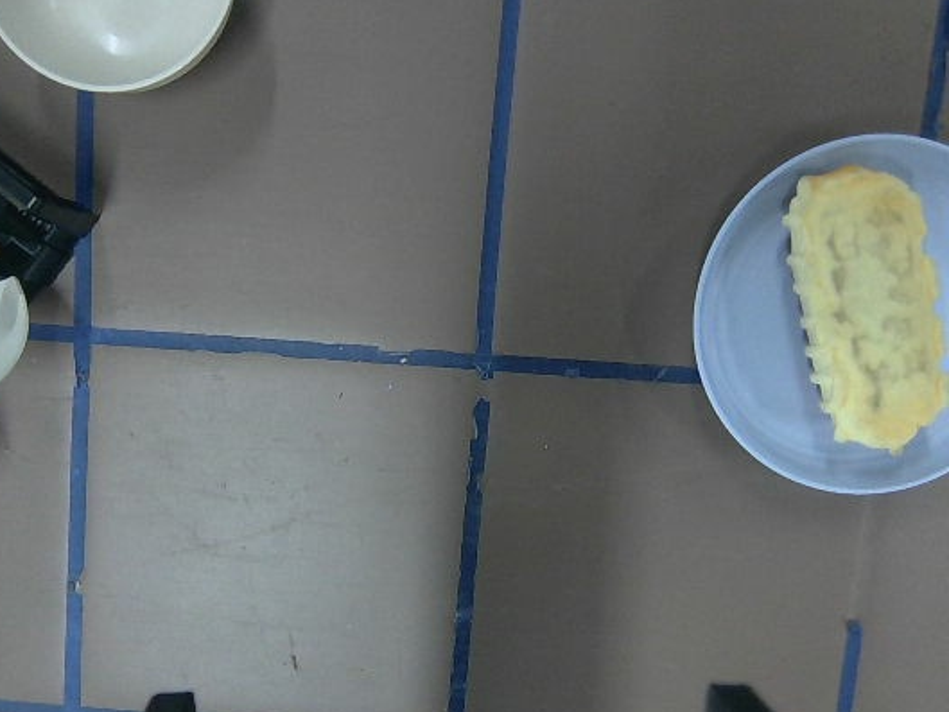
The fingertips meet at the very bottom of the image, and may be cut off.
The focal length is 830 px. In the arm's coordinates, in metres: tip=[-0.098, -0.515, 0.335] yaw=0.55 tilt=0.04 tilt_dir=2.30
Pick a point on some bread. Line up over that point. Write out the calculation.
Bread: at (854, 219)
Going straight down, the gripper lands at: (409, 463)
Error right in the image ≈ 0.235 m
Error up in the image ≈ 0.132 m
Image right, in the arm's axes = (cos(yaw), sin(yaw)) = (cos(0.55), sin(0.55)) = (0.853, 0.523)
Image up, in the arm's axes = (-sin(yaw), cos(yaw)) = (-0.523, 0.853)
Move = error right × image right + error up × image up = 0.235 × (0.853, 0.523) + 0.132 × (-0.523, 0.853) = (0.131, 0.236) m
New position = tip + move = (-0.098, -0.515) + (0.131, 0.236) = (0.033, -0.279) m
Distance to move = √(0.131² + 0.236²) = 0.270 m
Already lined up (within 0.02 m)? 0.270 ≥ 0.02, so no
